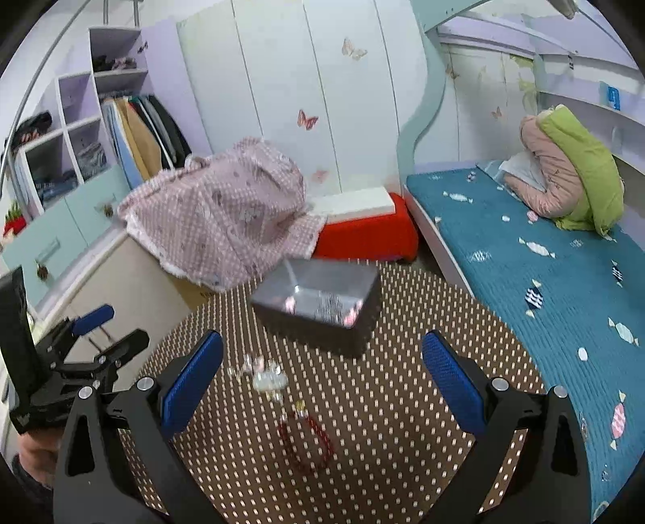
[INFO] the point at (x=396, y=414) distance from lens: 20.9 cm
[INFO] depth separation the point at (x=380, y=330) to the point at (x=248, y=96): 86.5 cm
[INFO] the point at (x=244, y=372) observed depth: 28.8 cm
